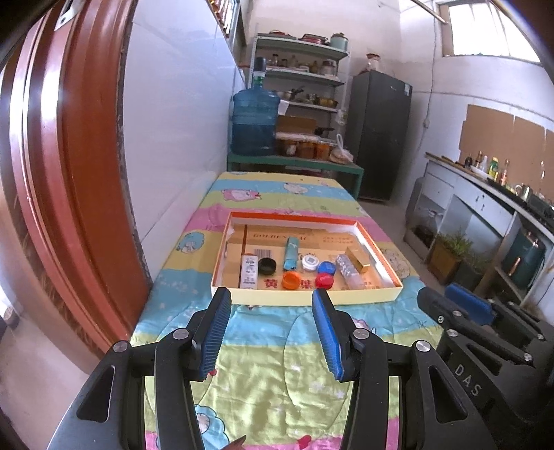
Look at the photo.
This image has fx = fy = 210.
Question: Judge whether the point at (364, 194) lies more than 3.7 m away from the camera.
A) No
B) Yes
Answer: A)

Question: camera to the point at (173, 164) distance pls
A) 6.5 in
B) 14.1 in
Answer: B)

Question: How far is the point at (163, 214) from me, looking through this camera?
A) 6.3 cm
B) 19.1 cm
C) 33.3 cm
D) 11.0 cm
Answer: C)

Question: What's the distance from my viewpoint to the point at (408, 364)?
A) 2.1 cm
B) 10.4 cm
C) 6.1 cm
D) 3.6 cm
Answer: C)

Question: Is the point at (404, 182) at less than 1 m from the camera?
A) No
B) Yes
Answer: A)

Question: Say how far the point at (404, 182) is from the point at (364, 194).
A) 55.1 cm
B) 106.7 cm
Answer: A)

